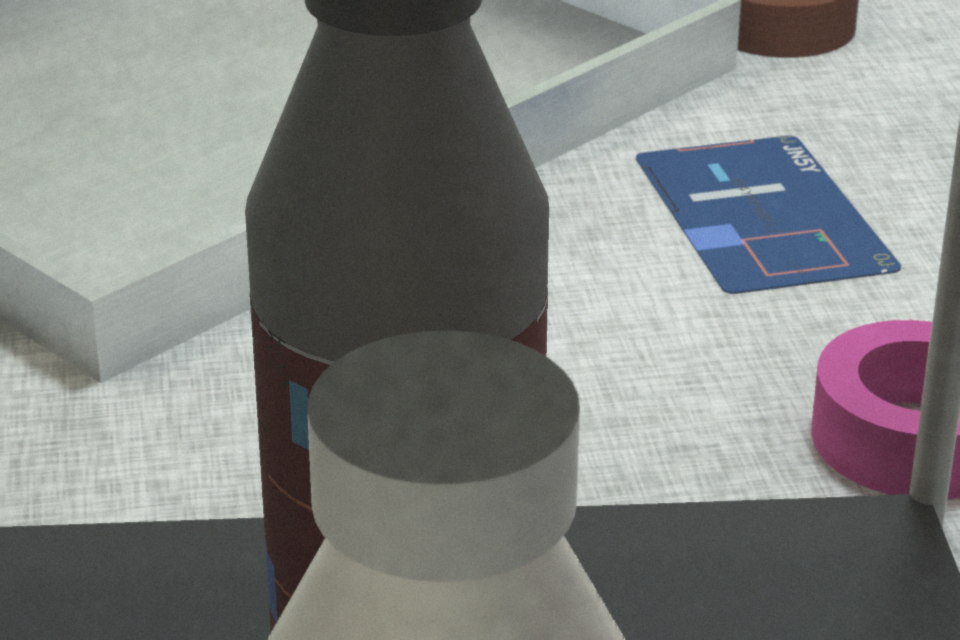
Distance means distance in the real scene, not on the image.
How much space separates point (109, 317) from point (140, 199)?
92 millimetres

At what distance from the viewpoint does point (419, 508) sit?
0.756 ft

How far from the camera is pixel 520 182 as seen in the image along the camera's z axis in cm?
37.9

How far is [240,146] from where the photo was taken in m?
0.681

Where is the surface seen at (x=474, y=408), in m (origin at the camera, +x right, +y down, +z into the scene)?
(-0.001, 0.010, 0.240)

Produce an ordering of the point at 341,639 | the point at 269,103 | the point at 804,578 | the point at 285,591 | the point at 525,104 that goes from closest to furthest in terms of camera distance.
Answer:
the point at 341,639, the point at 285,591, the point at 804,578, the point at 525,104, the point at 269,103

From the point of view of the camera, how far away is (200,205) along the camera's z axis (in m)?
0.649

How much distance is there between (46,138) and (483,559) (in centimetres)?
47.8

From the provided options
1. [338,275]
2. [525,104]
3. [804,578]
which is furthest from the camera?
[525,104]

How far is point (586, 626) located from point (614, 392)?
12.66 inches

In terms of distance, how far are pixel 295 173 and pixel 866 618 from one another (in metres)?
0.183

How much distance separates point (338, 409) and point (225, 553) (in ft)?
0.874

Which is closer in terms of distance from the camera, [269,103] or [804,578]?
[804,578]

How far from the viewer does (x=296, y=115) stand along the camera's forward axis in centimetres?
37.3

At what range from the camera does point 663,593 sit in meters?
0.488

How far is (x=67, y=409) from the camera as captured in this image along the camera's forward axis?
1.852ft

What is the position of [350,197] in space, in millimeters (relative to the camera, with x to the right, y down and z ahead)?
(-22, -21, 367)

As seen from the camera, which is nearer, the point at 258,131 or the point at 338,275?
the point at 338,275

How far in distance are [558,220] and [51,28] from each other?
214mm

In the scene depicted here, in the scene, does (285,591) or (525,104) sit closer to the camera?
(285,591)

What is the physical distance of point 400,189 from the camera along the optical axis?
0.365 m

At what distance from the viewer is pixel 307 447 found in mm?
392

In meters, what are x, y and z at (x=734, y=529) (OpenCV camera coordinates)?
(0.059, 0.049, 0.508)
